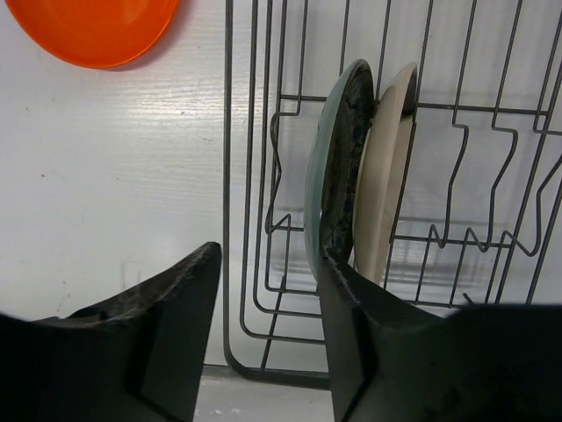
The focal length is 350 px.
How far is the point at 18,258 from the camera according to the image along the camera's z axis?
35.6 cm

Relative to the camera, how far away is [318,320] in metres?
0.347

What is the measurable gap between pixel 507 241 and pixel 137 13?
0.377 meters

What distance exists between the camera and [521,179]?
296 millimetres

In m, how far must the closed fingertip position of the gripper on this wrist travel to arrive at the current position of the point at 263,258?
0.185

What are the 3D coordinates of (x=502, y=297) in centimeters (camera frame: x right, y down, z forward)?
(21.3, 8.0, 32.8)

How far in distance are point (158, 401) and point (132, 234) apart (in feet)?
0.938

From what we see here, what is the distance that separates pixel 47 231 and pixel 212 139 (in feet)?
0.648

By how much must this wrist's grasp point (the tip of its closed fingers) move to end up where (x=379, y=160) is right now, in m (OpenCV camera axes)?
(0.053, -0.042, 0.016)

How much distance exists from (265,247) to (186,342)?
229 millimetres

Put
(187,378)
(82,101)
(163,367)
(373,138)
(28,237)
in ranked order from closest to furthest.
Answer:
(163,367), (187,378), (373,138), (82,101), (28,237)

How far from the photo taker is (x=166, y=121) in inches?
12.04

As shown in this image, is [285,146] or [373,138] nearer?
[373,138]

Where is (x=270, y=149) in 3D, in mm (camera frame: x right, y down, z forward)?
(-10, -57, 305)

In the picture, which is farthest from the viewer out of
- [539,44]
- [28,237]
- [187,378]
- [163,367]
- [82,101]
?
[28,237]

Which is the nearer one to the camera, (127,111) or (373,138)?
(373,138)

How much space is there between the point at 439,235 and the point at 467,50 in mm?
155

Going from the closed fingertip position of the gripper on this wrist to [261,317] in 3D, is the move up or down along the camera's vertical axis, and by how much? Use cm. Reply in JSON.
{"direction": "down", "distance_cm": 8.9}

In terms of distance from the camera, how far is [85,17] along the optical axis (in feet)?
0.929

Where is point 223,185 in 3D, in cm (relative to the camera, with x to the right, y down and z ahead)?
(-5.2, -2.6, 31.4)

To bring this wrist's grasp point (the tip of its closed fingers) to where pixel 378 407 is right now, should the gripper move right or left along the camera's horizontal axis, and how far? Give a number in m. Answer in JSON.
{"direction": "right", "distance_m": 0.025}

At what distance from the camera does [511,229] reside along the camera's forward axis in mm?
309

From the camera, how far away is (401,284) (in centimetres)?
33.0

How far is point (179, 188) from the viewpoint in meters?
0.322

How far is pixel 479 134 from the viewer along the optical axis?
0.946ft

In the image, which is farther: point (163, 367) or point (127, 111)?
point (127, 111)

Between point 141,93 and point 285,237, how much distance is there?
0.595 ft
